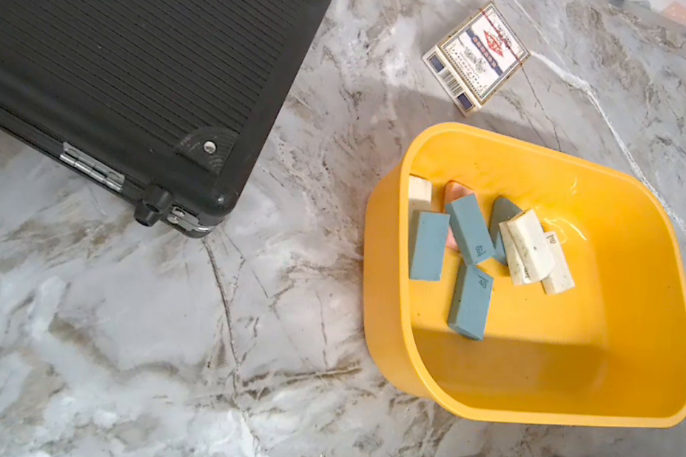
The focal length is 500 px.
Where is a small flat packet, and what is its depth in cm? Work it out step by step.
Pixel: (475, 55)
Endpoints: (455, 28), (501, 85)
Span in the image = √((501 − 455)² + (85 − 28)²) = 73 px
True span ≈ 5.7 cm
Depth = focal length × true span / span in the image = 500 × 5.7 / 73 = 39.0 cm
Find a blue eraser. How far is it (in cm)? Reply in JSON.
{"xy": [469, 224], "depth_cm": 34.6}
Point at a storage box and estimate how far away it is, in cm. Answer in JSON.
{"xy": [656, 280], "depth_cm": 37.2}
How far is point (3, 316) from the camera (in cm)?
24.7
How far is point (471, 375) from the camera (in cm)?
34.0
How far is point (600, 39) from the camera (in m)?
0.513
